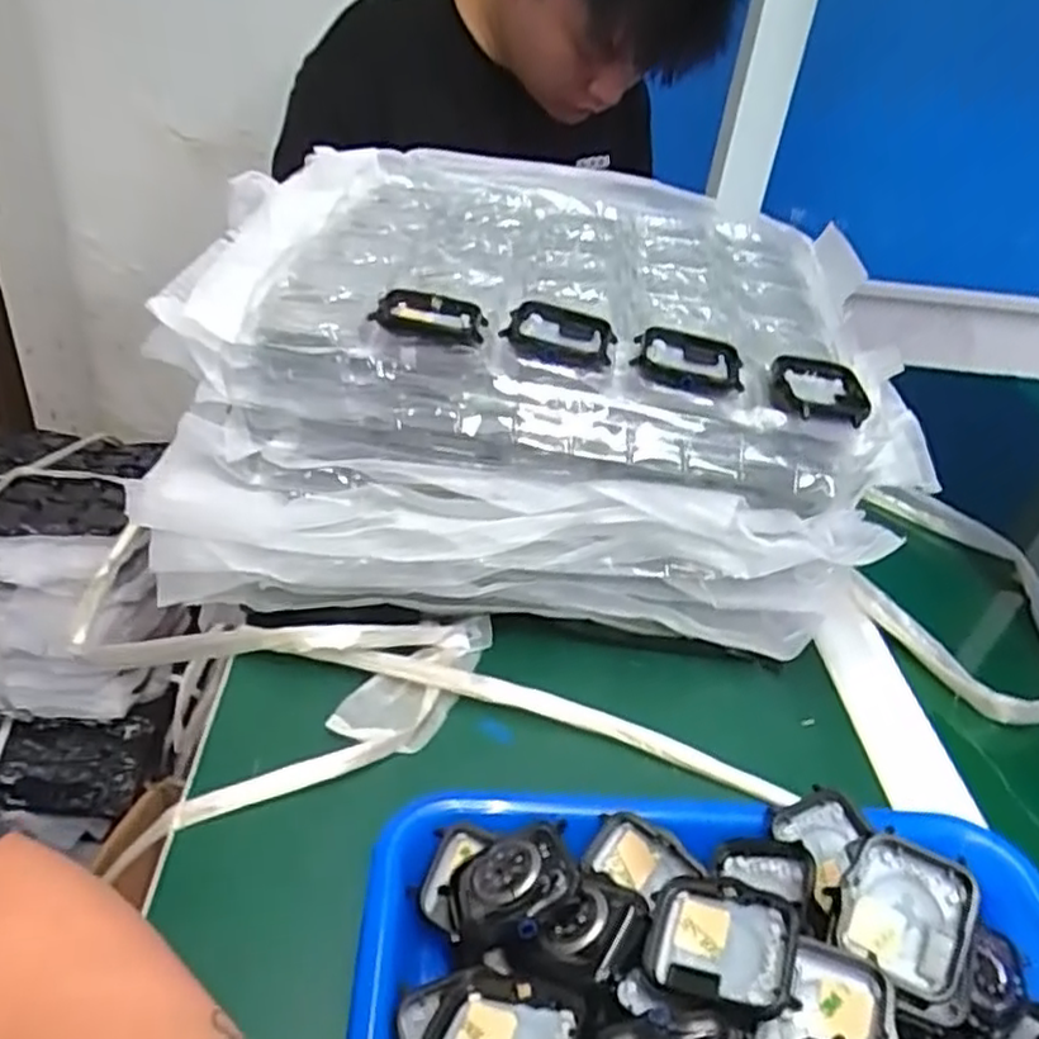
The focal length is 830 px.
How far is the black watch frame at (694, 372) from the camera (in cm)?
36.5
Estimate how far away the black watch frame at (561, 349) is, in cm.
36.5
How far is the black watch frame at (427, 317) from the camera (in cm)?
36.7
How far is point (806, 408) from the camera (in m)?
0.35
